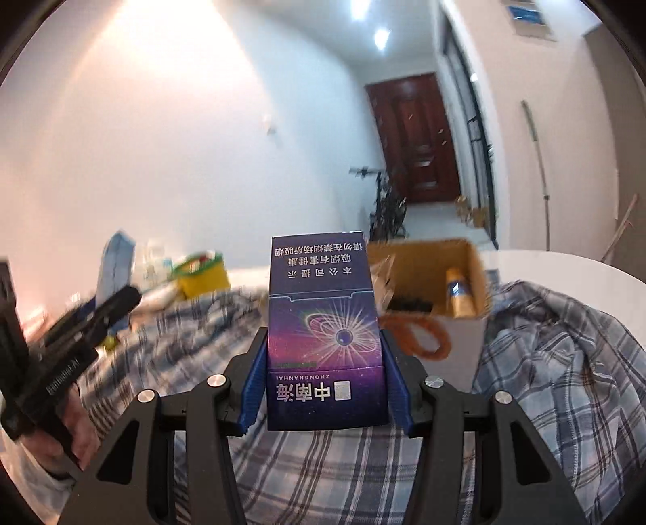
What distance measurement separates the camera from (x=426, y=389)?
0.070m

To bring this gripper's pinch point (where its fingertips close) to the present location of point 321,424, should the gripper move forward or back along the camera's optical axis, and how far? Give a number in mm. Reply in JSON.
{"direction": "back", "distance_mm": 42}

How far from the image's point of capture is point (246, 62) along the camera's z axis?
1011 mm

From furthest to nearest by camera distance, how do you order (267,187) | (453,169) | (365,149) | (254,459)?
(453,169) → (365,149) → (267,187) → (254,459)

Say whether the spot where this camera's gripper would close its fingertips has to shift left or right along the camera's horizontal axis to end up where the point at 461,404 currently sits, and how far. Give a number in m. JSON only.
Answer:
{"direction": "right", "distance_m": 0.042}

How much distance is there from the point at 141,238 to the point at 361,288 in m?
0.812

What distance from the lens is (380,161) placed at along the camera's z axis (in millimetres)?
3504

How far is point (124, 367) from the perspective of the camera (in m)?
0.292

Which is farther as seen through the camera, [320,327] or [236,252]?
[236,252]

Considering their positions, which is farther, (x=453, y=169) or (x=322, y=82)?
(x=453, y=169)

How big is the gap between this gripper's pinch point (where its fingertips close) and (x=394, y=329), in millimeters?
72

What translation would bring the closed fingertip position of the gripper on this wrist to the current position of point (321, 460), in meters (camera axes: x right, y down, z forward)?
(-0.002, 0.121, 0.033)

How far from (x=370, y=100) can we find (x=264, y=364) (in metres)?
4.340

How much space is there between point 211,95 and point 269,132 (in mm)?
444

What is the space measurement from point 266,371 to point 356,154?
9.117ft

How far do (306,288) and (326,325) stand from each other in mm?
20

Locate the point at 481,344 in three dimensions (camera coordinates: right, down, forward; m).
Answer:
(0.114, 0.053, 0.146)

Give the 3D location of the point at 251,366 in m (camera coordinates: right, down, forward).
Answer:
(-0.026, 0.036, 0.084)

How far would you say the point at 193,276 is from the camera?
472mm

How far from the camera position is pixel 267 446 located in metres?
0.182

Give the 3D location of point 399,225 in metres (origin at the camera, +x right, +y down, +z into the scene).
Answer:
(0.866, -0.493, 2.656)

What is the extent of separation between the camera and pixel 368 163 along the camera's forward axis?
2.898 meters

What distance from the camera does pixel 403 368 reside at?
8.4cm

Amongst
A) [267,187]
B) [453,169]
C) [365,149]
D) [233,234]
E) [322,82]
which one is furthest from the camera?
[453,169]

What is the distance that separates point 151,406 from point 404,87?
4355mm

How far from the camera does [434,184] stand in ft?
11.669

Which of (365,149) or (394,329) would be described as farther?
(365,149)
